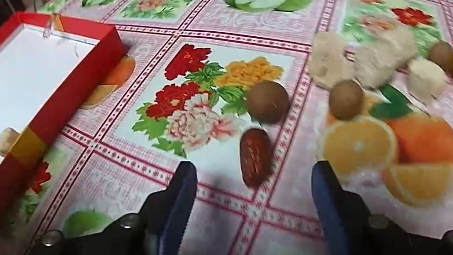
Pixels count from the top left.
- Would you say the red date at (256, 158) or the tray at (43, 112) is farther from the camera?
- The tray
